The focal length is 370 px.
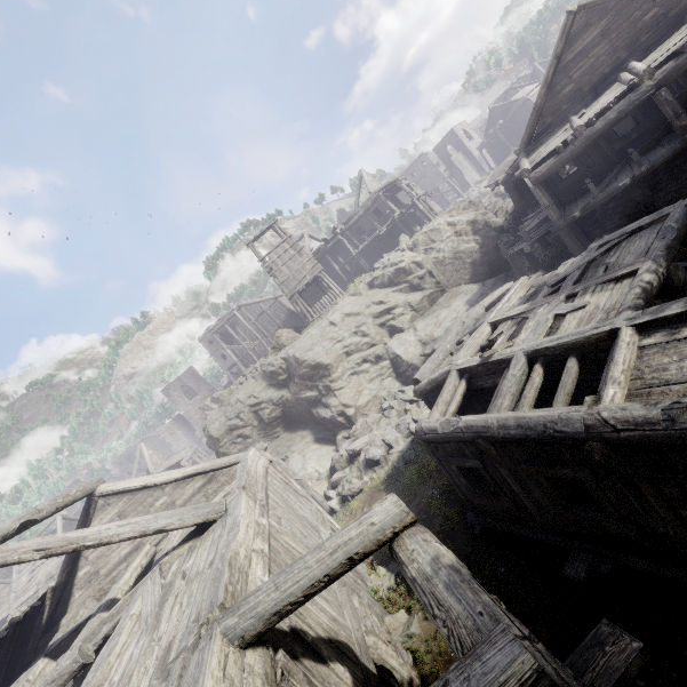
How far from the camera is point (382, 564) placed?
11.1 meters

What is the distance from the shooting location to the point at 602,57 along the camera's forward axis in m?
14.6

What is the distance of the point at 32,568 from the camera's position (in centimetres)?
3100

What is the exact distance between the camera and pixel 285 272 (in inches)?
1156

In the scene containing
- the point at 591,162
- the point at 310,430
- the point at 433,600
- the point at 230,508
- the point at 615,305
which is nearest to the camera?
the point at 433,600

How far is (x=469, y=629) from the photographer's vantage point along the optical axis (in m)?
2.95

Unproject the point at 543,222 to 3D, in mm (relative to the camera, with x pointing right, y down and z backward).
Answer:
(9538, -5805, -17536)

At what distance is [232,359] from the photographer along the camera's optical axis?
161 feet

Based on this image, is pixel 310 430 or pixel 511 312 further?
pixel 310 430

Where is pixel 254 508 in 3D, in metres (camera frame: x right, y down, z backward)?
(-1.99, 3.65, -8.14)

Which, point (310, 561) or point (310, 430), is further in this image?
point (310, 430)

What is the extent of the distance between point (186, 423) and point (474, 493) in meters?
59.0

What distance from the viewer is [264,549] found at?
257 inches

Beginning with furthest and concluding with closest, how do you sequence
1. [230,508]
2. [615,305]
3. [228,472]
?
1. [228,472]
2. [230,508]
3. [615,305]

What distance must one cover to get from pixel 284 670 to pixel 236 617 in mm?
863

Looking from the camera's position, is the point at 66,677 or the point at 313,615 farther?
the point at 66,677

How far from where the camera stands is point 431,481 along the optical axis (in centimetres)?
1258

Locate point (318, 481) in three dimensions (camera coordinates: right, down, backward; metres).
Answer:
(-1.24, 6.67, -17.74)

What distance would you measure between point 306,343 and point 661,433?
18.4 meters

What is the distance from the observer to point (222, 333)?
50844 mm

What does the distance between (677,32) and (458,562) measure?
1894cm

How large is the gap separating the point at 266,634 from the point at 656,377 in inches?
245

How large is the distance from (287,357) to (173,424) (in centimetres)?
4624
